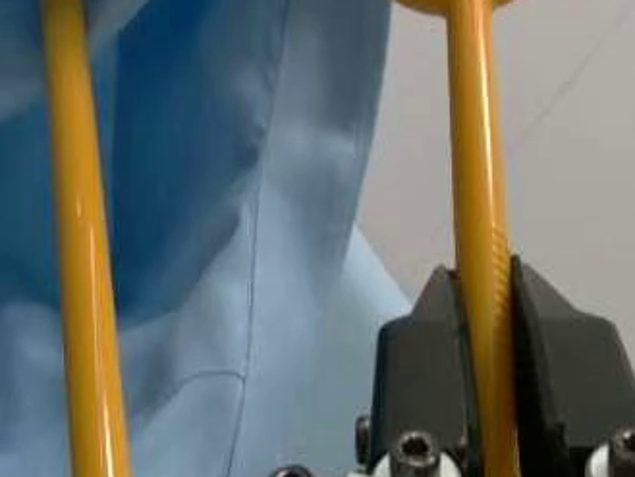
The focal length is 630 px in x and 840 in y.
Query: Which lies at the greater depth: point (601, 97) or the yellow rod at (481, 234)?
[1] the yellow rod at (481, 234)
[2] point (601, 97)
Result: [2]
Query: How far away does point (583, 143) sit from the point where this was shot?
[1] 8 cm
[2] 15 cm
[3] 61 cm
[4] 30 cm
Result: [3]
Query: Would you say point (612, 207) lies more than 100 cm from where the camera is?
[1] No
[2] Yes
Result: [1]
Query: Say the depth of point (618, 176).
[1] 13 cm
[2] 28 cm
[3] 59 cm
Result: [3]
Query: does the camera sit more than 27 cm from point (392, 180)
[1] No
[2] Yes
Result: [2]
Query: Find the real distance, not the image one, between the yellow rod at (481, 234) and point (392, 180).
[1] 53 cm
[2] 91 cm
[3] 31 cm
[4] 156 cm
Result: [1]
